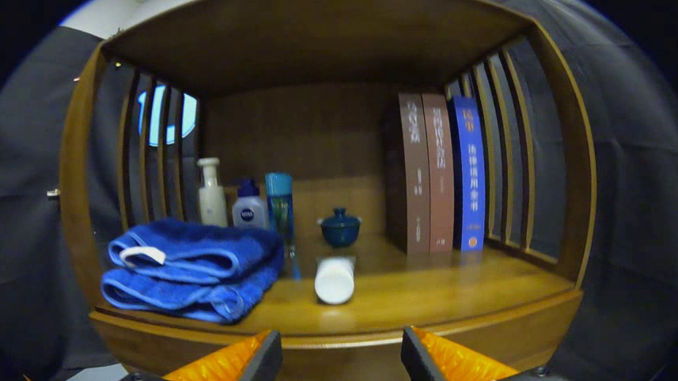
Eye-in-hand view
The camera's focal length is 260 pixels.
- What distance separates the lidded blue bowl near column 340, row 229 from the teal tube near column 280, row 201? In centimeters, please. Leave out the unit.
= 10
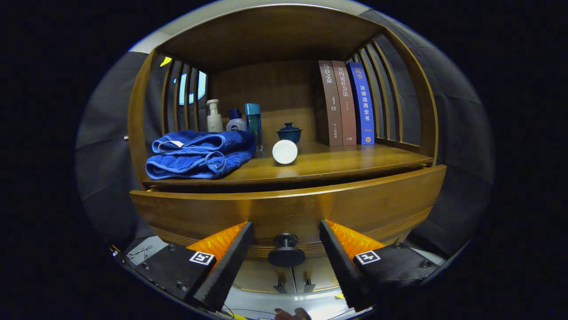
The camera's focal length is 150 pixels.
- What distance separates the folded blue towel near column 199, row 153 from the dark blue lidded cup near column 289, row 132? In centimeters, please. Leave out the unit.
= 24
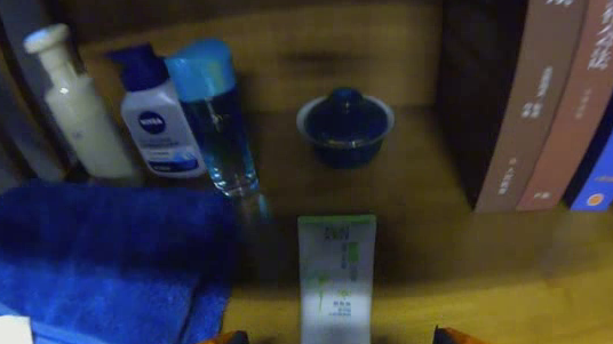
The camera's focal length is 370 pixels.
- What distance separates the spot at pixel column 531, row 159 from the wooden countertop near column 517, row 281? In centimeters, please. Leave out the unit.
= 8
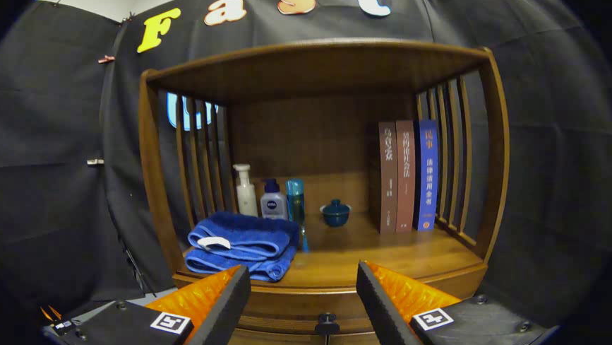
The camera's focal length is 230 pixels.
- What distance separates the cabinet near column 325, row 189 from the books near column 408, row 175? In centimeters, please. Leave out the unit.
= 25
